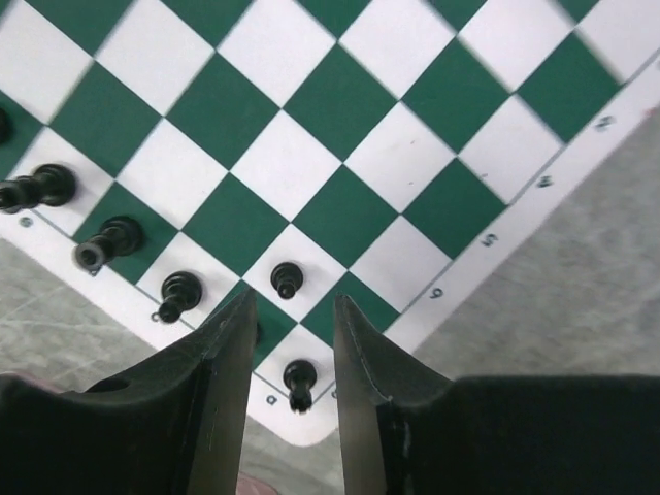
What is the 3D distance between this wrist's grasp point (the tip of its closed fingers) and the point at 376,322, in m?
0.092

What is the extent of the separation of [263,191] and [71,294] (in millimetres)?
109

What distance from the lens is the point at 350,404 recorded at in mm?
84

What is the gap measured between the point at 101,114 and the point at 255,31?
77 millimetres

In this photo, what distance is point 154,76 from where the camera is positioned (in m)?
0.190

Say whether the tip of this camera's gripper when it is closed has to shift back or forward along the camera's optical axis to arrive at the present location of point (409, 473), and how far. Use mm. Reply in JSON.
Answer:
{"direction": "back", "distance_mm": 99}

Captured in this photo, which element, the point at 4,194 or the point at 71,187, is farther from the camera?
the point at 71,187

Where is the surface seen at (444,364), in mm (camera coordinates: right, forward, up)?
(61, 243, -63)

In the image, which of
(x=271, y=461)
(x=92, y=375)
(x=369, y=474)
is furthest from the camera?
(x=271, y=461)

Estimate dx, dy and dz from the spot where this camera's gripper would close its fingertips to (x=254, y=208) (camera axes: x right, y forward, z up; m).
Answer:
(-0.023, 0.061, 0.036)

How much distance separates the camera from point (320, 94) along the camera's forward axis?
7.81 inches

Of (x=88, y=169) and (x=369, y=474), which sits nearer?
(x=369, y=474)

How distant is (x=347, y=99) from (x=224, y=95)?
2.14 inches

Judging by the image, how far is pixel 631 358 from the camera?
0.252m

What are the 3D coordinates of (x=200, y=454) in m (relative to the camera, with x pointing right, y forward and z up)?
(-0.022, 0.074, -0.035)

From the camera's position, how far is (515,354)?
0.803ft

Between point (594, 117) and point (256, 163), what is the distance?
0.520 ft

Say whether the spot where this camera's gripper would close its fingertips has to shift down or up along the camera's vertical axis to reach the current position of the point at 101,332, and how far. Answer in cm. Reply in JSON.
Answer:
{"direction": "down", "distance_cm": 2.5}

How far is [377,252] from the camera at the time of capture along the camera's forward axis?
0.724ft

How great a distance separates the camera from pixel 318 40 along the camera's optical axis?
0.192 m

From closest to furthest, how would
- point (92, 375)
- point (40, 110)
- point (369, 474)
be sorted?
point (369, 474), point (40, 110), point (92, 375)

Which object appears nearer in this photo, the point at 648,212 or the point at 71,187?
the point at 71,187

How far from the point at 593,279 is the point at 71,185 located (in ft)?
0.854

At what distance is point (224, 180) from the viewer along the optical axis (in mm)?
205

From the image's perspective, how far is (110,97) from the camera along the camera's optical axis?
191mm

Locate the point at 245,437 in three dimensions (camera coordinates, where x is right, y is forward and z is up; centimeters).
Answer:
(-4.7, 24.5, -10.5)

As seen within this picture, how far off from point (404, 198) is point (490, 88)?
0.203 ft
